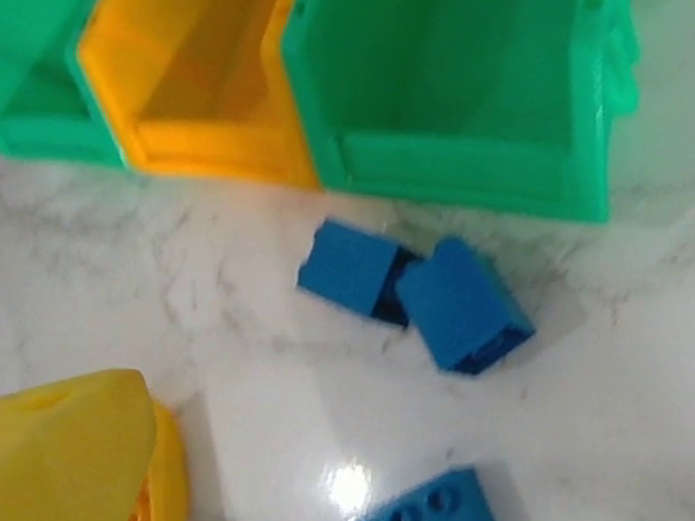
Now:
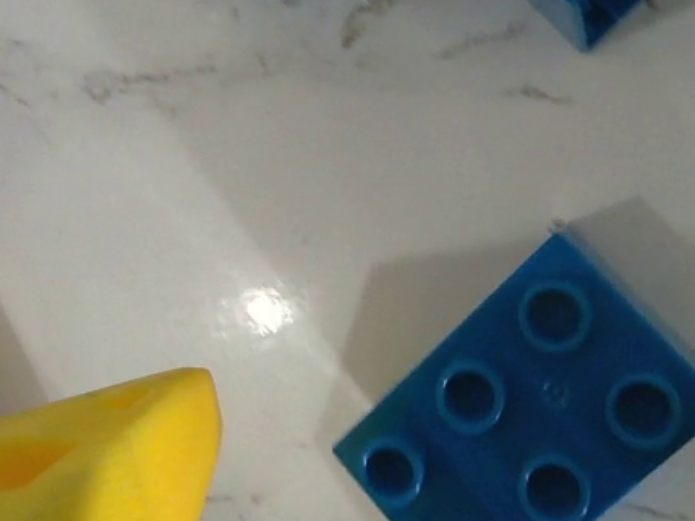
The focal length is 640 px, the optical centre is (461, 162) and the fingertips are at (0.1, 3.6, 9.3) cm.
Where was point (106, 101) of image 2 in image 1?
[282, 350]
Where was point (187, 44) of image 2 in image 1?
[321, 334]
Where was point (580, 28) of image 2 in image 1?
[463, 372]
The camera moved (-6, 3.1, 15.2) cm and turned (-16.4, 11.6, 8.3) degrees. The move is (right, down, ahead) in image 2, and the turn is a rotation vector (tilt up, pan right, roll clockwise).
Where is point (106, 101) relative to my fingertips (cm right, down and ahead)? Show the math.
Match in image 1: (282, 350)
Lens distortion: small
Corrected for the turn = (282, 350) rotated by (16.4, -11.6, -8.3) degrees = (162, 202)
Shift in y = 202 − 101 = 101 px
Pixels from centre = 202 − 162 = 40 px
Depth = (focal length × move down − pixels from centre × move ahead) ÷ shift = (640 × 3.1 − 40 × 15.2) ÷ 101 = (1984 − 608) ÷ 101 = 1376 ÷ 101 = 13.6 cm
Right of the camera = (x − centre x) × depth ÷ focal length = (106 − 461) × 13.6 ÷ 640 = -7.5 cm
Down from the camera = (y − centre y) × depth ÷ focal length = (101 − 162) × 13.6 ÷ 640 = -1.3 cm
Offset = (right, down, depth) − fingertips = (-7.5, -1.3, 13.6) − (0.1, 3.6, 9.3) = (-7.6, -4.9, 4.3) cm
Between the fingers? no
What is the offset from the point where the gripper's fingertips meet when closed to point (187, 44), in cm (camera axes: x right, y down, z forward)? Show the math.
Match in image 1: (321, 334)
Lens distortion: small
Corrected for the turn = (321, 334) rotated by (16.4, -11.6, -8.3) degrees = (200, 180)
Shift in y = 180 − 44 = 136 px
Pixels from centre = 180 − 162 = 18 px
Depth = (focal length × move down − pixels from centre × move ahead) ÷ shift = (640 × 3.1 − 18 × 15.2) ÷ 136 = (1984 − 273.6) ÷ 136 = 1710.4 ÷ 136 = 12.6 cm
Right of the camera = (x − centre x) × depth ÷ focal length = (187 − 461) × 12.6 ÷ 640 = -5.4 cm
Down from the camera = (y − centre y) × depth ÷ focal length = (44 − 162) × 12.6 ÷ 640 = -2.3 cm
Offset = (right, down, depth) − fingertips = (-5.4, -2.3, 12.6) − (0.1, 3.6, 9.3) = (-5.5, -5.9, 3.3) cm
Between the fingers? no
